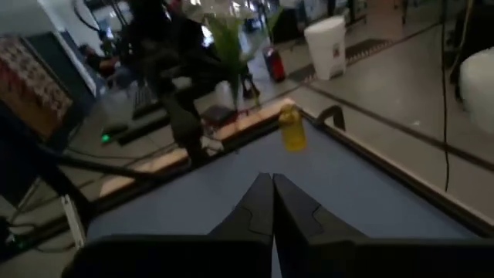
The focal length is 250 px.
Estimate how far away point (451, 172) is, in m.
1.469
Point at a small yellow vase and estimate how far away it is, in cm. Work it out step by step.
Pixel: (292, 128)
Opposite edges: (286, 104), (297, 150)
Size in the image = √((297 - 286)² + (150 - 104)²) = 47 px
Actual size ≈ 13.3 cm
Distance = focal length · actual size / size in the image = 250 · 13.3 / 47 = 70.7 cm
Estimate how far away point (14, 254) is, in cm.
70.0
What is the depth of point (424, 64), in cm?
258.9
